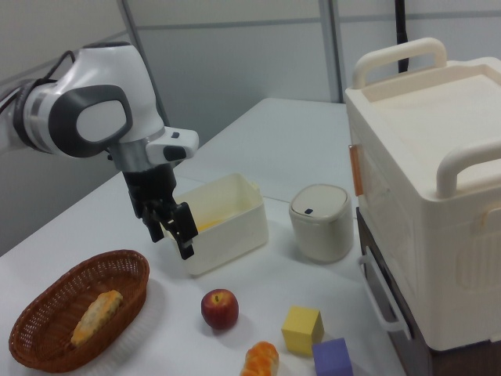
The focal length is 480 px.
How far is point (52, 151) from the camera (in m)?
0.627
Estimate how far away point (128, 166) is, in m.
0.696
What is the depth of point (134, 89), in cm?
65.1
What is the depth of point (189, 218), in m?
0.732
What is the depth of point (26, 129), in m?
0.624
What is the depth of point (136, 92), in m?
0.654
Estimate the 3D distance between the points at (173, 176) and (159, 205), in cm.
5.1
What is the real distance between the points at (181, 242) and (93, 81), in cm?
28.3
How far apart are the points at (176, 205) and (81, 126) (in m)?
0.200
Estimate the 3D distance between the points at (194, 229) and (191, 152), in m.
0.125
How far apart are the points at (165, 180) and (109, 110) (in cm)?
15.4
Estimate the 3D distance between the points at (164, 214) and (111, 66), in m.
0.240
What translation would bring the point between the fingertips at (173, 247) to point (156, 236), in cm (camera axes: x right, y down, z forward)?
-3.3, -1.6, 2.5
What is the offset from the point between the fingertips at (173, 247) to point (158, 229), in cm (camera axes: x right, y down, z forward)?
-3.0, -2.9, 2.4
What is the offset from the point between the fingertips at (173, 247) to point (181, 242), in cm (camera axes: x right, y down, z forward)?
2.1, -1.6, -5.5
